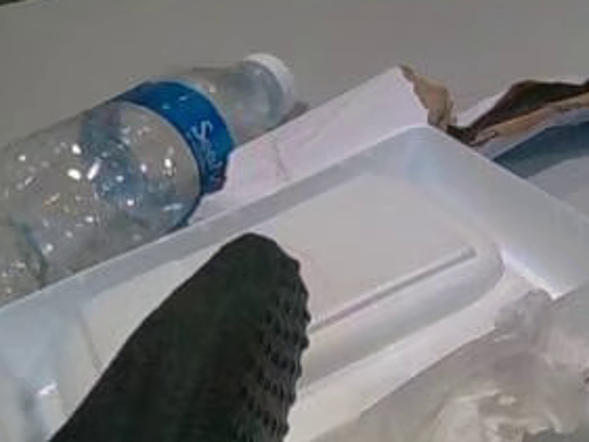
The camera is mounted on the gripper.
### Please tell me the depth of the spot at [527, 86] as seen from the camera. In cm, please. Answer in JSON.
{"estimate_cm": 30.1}

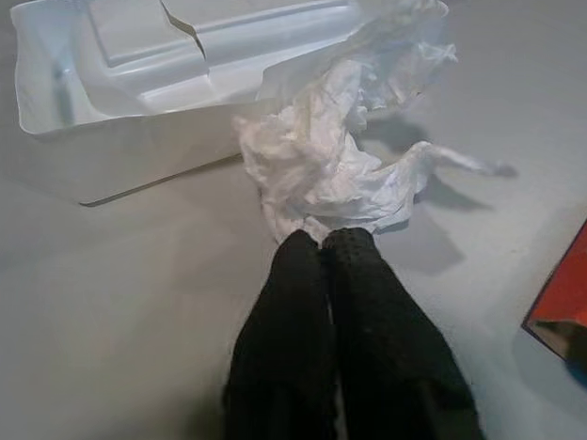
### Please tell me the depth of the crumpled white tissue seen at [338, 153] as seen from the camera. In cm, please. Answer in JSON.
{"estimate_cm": 10.8}

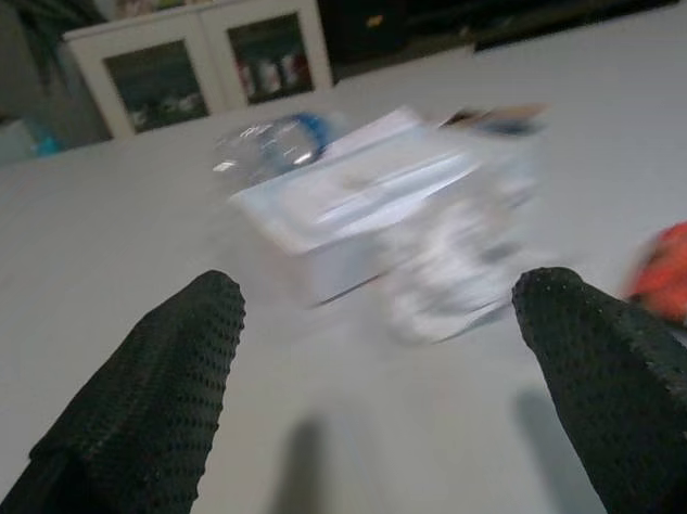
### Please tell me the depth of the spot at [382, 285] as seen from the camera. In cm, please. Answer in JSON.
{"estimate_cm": 21.2}

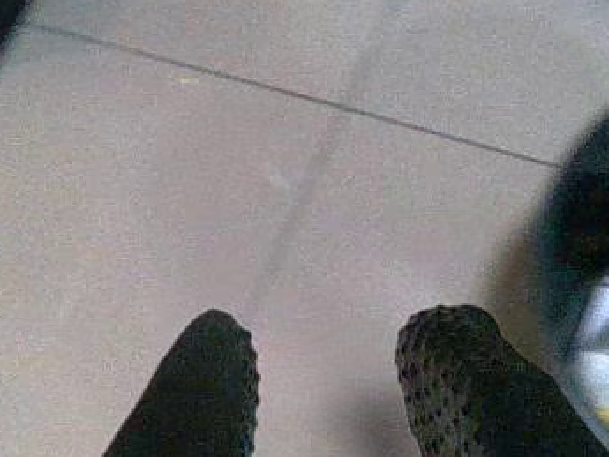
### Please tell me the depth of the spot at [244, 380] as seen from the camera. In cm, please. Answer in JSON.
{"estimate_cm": 8.7}

